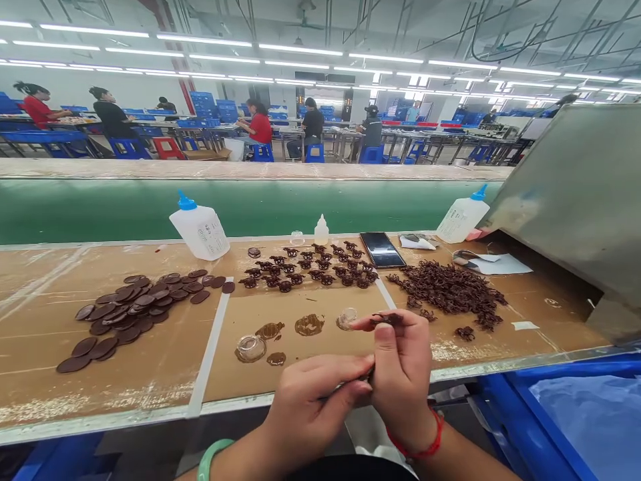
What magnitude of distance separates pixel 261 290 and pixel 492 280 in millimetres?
505

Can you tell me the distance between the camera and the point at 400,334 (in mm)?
211

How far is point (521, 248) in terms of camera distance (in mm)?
578

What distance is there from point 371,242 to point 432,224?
0.997 ft

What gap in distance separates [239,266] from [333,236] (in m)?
0.260

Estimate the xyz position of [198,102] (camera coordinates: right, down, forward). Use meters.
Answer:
(-3.024, -4.568, 5.360)

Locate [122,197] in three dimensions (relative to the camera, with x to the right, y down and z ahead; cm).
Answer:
(-84.5, -24.5, 93.3)

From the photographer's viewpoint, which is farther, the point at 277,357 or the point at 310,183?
the point at 310,183

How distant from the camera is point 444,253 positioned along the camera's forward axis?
1.742 feet

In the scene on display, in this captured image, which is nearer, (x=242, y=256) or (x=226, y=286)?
(x=226, y=286)

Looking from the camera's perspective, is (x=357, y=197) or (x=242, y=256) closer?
(x=242, y=256)

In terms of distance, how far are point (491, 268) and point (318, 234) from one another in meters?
0.430

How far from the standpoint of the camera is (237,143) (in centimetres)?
331.3

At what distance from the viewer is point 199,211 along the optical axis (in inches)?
16.32

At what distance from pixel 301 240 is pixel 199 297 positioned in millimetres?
274

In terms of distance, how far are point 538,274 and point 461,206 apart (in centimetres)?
28.0

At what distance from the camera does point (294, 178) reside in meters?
1.052

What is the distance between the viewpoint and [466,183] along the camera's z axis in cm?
113.6

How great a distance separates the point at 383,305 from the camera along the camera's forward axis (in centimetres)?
38.6

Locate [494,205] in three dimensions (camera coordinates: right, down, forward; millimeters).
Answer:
(465, -125, 547)

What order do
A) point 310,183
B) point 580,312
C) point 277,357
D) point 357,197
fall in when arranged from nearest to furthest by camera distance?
point 277,357 < point 580,312 < point 357,197 < point 310,183

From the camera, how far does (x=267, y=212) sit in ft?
2.526

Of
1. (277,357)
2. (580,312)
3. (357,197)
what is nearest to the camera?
(277,357)
